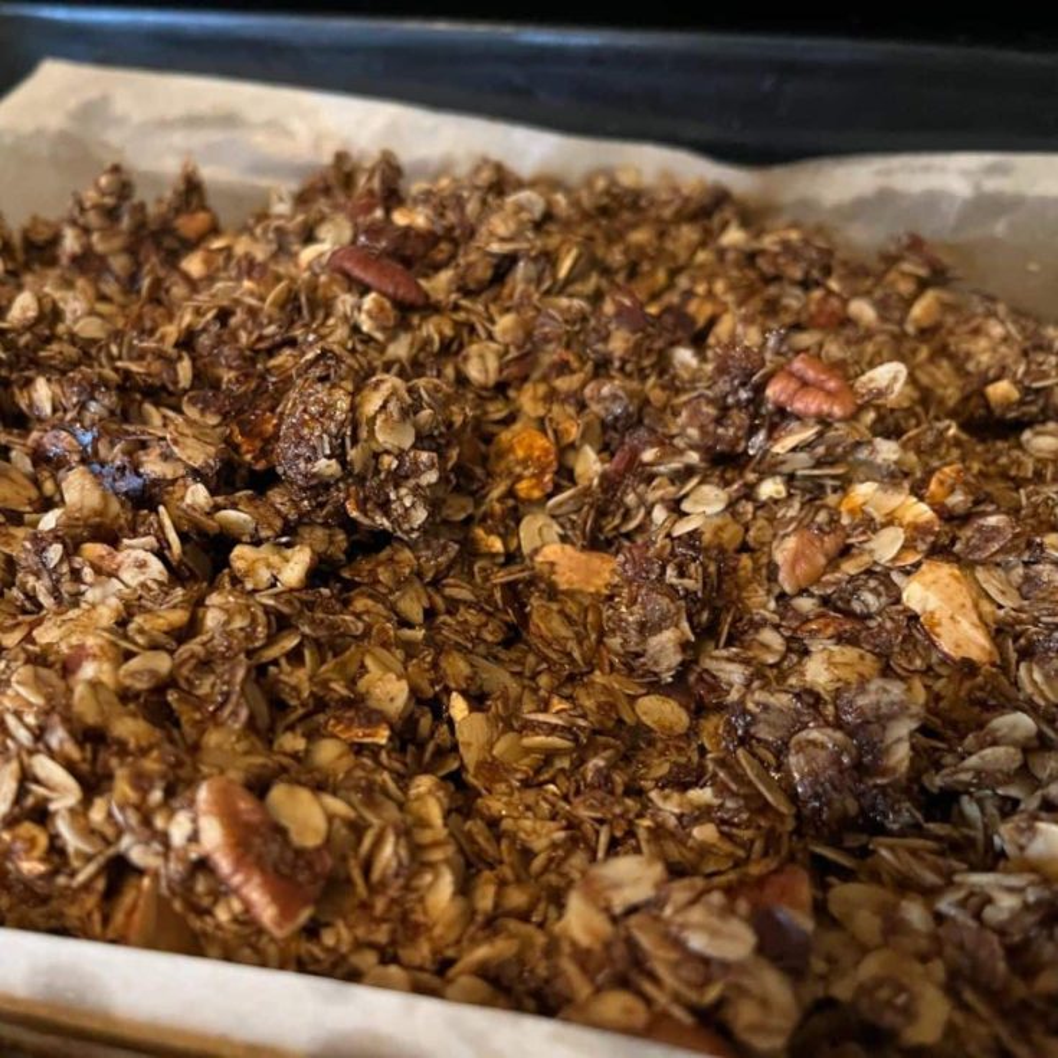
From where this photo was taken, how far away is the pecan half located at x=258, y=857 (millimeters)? 258
